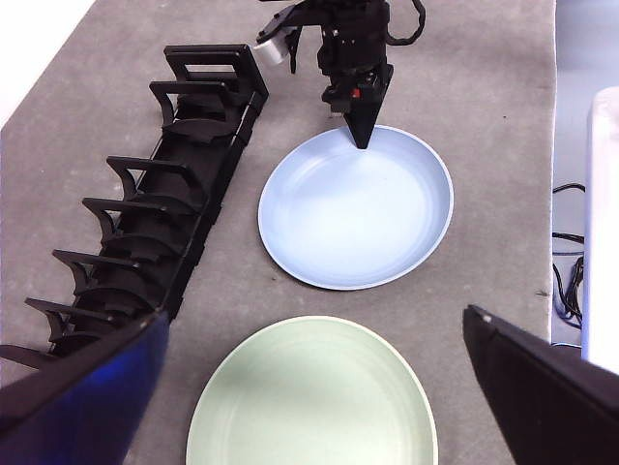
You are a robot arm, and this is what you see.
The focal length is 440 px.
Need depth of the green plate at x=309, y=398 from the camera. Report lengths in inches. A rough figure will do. Along the camera's viewing axis, the green plate at x=309, y=398 is 15 inches out.
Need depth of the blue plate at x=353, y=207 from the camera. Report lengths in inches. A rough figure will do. Along the camera's viewing axis, the blue plate at x=353, y=207 is 18 inches out.
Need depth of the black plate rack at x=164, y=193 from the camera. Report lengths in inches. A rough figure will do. Along the camera's viewing axis, the black plate rack at x=164, y=193 is 20 inches out.
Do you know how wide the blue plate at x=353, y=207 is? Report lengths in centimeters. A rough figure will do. The true width of the blue plate at x=353, y=207 is 20 centimeters.
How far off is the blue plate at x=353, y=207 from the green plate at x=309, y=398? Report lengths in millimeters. Going straight from the green plate at x=309, y=398 to the blue plate at x=353, y=207 covers 195 millimeters.
